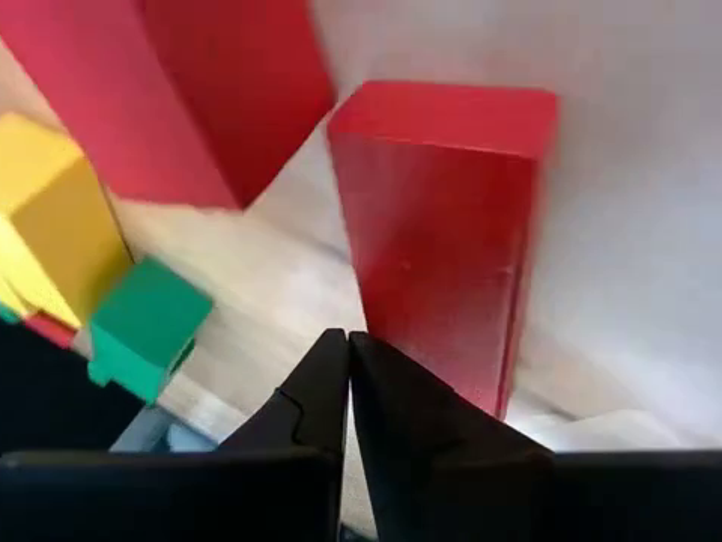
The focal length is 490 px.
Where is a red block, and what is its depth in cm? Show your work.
Pixel: (444, 226)
Edges: (346, 224), (526, 255)
Apparent size = √((526 - 346)² + (255 - 224)²) = 183 px
Actual size ≈ 2.9 cm
Depth = focal length × actual size / apparent size = 490 × 2.9 / 183 = 7.8 cm
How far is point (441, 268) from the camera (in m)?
0.08
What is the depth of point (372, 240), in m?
0.09
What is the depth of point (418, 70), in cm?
7.3
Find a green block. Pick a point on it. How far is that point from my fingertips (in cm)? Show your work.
Where the fingertips would meet: at (357, 353), depth ≈ 10.9 cm
Green block: at (146, 325), depth ≈ 16.4 cm
Forward = object depth - fingertip depth = 16.4 - 10.9 = 5.5 cm
Right of the fingertips ≈ -6.6 cm
Down from the fingertips ≈ 0.0 cm
Total distance = √(forward² + right² + down²) = √(5.5² + (-6.6)² + 0.0²) = 8.6 cm
